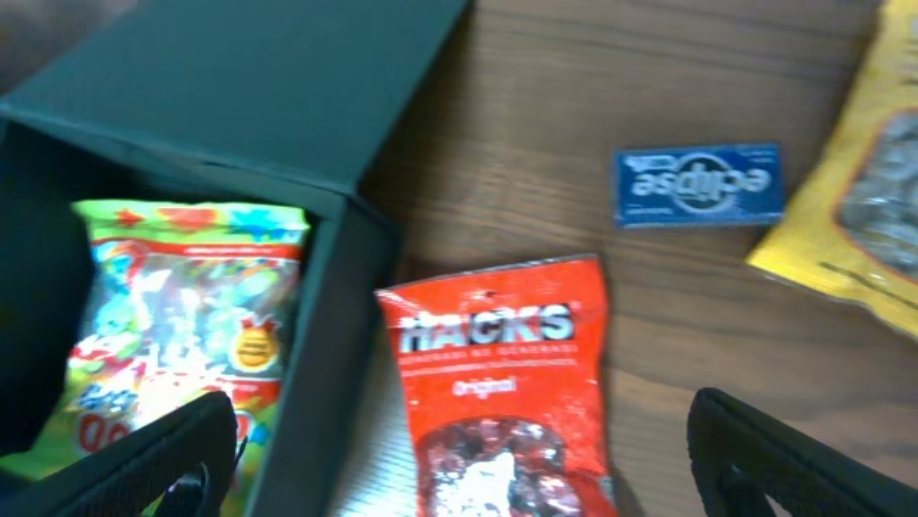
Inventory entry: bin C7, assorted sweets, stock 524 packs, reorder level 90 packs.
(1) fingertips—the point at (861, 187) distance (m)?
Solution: 0.229 m
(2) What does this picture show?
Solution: It shows several packets, a small blue pack and an open dark green box on a wooden surface, with two black gripper fingers at the bottom edge.
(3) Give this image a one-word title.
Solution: Packets
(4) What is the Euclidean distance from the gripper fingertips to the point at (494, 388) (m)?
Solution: 0.128 m
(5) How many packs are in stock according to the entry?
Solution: 524 packs
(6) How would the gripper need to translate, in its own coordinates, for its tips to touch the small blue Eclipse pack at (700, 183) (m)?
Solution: 0.118 m to the right, 0.010 m up and 0.148 m forward
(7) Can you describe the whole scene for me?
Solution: An open dark green box sits on the left of a wooden surface with a colourful packet inside it. A red bag, a small blue pack and part of a yellow bag lie to its right. The black fingers of a gripper reach in from the bottom corners.
